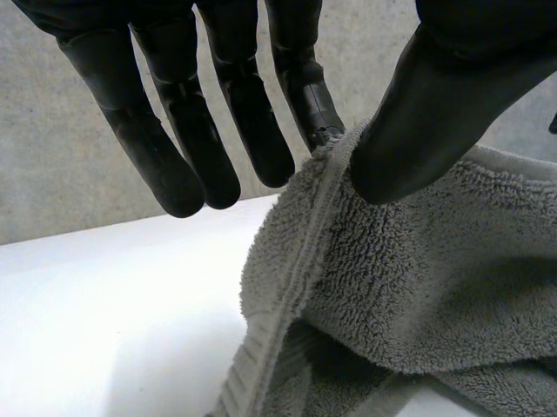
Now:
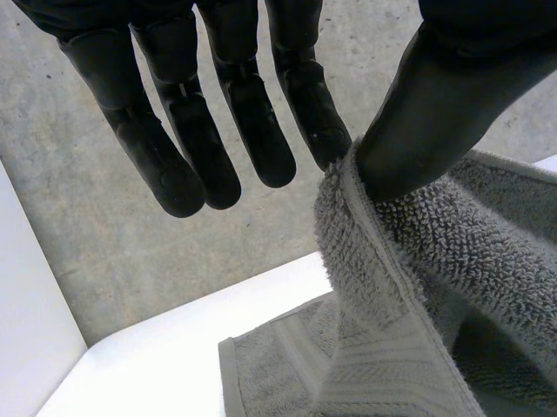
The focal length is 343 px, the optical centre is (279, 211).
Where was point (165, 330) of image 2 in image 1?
[30, 257]
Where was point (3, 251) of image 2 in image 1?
out of view
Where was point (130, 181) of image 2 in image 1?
[12, 88]
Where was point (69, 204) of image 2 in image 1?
out of view
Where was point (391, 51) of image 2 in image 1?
[328, 22]
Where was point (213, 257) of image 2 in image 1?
[102, 191]
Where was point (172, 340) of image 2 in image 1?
[32, 269]
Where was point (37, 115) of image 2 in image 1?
out of view
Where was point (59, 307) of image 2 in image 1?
out of view
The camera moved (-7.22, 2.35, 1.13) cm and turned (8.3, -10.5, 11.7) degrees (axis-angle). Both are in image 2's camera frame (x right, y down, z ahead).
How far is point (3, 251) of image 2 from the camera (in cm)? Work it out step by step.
Same point in image 1: out of view, so can't triangulate
Depth by eye: about 50.3 cm
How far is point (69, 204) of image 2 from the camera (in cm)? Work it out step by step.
Same point in image 1: out of view, so can't triangulate
Depth by eye: about 61.2 cm
